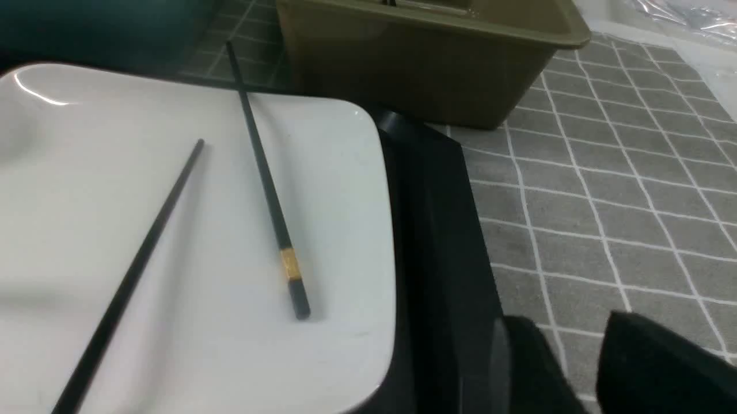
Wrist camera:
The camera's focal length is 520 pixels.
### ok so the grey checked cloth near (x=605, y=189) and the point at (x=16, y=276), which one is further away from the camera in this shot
Probably the grey checked cloth near (x=605, y=189).

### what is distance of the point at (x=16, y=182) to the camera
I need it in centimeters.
About 28 cm.

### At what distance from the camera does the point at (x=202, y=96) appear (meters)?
Roughly 0.35 m.

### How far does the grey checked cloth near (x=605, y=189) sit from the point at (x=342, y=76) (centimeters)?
I get 21 cm.

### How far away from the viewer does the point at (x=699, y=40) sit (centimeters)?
Approximately 66 cm.

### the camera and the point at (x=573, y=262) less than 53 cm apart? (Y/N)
Y

